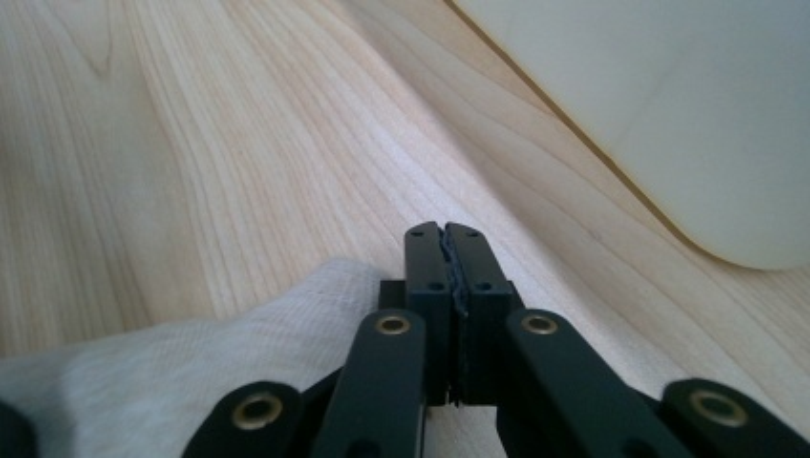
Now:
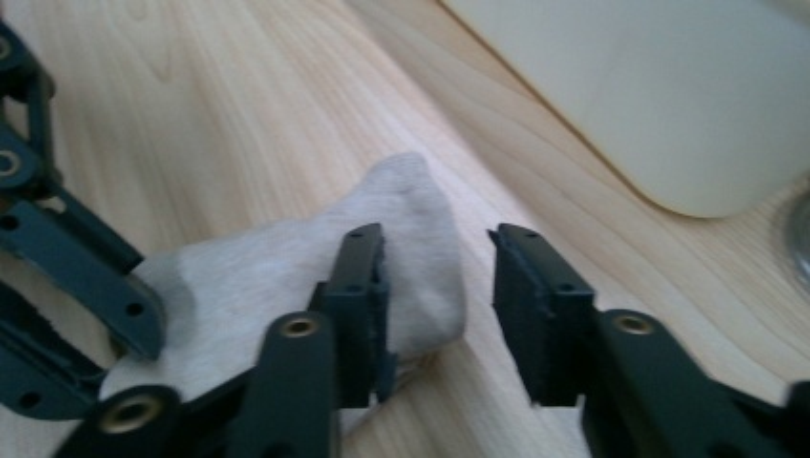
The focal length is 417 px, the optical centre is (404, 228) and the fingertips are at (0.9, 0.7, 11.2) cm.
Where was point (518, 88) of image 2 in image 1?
[534, 99]
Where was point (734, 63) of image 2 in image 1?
out of view
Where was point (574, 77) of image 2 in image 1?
[607, 92]
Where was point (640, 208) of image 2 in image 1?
[683, 254]
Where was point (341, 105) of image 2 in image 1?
[321, 115]
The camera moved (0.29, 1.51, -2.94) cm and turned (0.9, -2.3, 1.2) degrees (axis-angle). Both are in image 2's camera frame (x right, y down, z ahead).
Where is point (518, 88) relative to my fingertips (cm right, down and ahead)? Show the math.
In image 1: (534, 99)
Lens distortion: small
With the camera's turn undone = (534, 99) rotated by (-0.9, 2.3, -1.2) degrees = (549, 102)
Parallax in x = 549 − 518 = 31 px
Pixels from centre = 549 − 404 = 145 px
Depth = (focal length × move right − pixels from centre × move ahead) ÷ parallax = (417 × 0.29 − 145 × (-2.94)) ÷ 31 = (120.93 − (-426.3)) ÷ 31 = 547.23 ÷ 31 = 17.7 cm
Right of the camera = (x − centre x) × depth ÷ focal length = (518 − 404) × 17.7 ÷ 417 = 4.8 cm
Down from the camera = (y − centre y) × depth ÷ focal length = (88 − 228) × 17.7 ÷ 417 = -5.9 cm
Offset = (right, down, depth) − fingertips = (4.8, -5.9, 17.7) − (0.9, 0.7, 11.2) = (3.9, -6.6, 6.5) cm
If I closed now, would that point be between the fingertips? no
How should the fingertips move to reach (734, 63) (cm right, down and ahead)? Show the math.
In image 1: out of view, so can't triangulate
Estimated depth ≈ 10.5 cm
Right of the camera = (x − centre x) × depth ÷ focal length = (734 − 404) × 10.5 ÷ 417 = 8.3 cm
Down from the camera = (y − centre y) × depth ÷ focal length = (63 − 228) × 10.5 ÷ 417 = -4.2 cm
Offset = (right, down, depth) − fingertips = (8.3, -4.2, 10.5) − (0.9, 0.7, 11.2) = (7.4, -4.9, -0.7) cm
If I closed now, would that point be between the fingertips? no
